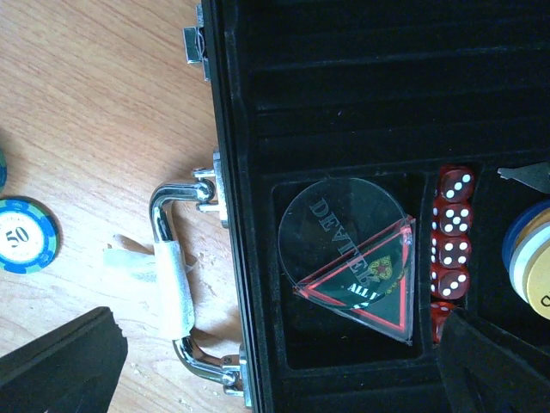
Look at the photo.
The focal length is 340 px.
Q1. The surface at (62, 61) — depth? Answer in m.
A1. Around 0.15 m.

Q2. What's the depth of the surface at (264, 174) in this frame? Answer in m.
A2. About 0.14 m from the camera.

Q3. depth from camera for the surface at (252, 367)
Answer in m.
A3. Depth: 0.15 m.

Q4. How far does the camera sit from the surface at (479, 91)? Answer in m.
A4. 0.14 m or so.

Q5. Looking at this photo, what's the depth of the surface at (205, 101)? Answer in m.
A5. Approximately 0.16 m.

Q6. Work out how far the surface at (38, 34) is from the camera's viewpoint. Answer in m.
A6. The depth is 0.15 m.

Q7. What's the depth of the surface at (461, 175) in this frame? Answer in m.
A7. Close to 0.15 m.

